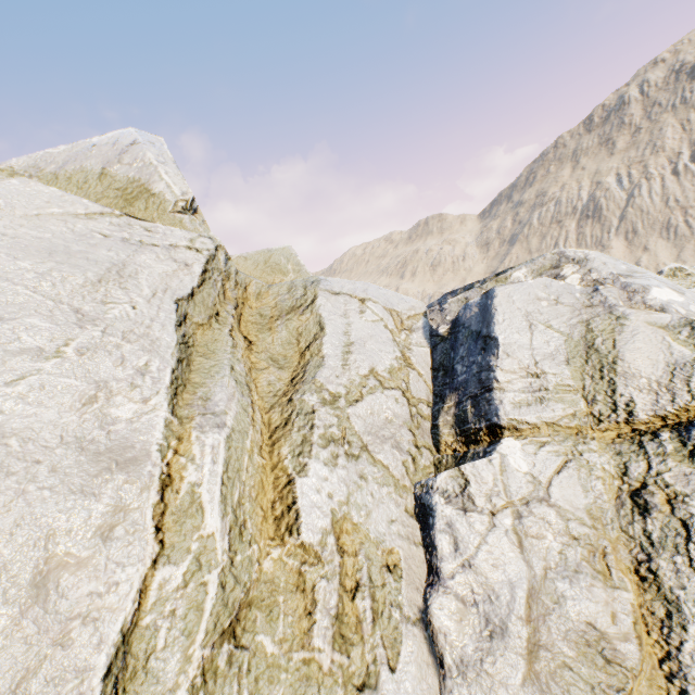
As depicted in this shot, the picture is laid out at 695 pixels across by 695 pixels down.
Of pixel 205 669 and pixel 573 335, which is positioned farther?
pixel 573 335

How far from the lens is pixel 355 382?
20.8ft

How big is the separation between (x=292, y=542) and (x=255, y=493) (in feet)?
2.49

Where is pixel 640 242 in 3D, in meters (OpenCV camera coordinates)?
(41.40, -14.82, 49.16)

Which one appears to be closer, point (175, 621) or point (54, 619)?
point (54, 619)

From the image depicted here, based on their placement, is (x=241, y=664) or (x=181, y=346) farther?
(x=181, y=346)

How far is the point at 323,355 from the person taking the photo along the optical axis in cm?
645

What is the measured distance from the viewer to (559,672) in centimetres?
368

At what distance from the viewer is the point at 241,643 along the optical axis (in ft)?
11.5

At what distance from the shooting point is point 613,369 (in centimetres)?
534

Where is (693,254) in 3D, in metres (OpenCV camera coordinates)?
(42.52, -11.41, 42.72)

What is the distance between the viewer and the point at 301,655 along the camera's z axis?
145 inches

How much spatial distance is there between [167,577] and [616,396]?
606 cm

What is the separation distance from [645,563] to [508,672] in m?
1.99

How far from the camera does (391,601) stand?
4207 millimetres

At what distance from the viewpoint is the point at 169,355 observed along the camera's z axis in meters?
4.68

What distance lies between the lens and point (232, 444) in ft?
14.5

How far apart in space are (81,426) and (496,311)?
6412mm

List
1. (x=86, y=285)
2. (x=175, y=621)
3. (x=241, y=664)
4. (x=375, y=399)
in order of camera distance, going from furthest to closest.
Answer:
(x=375, y=399) > (x=86, y=285) > (x=241, y=664) > (x=175, y=621)

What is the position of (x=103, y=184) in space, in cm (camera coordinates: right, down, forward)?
(-506, -339, 721)

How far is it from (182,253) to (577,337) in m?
7.03

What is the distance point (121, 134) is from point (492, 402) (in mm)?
9466

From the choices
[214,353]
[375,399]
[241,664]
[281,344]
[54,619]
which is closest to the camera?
[54,619]
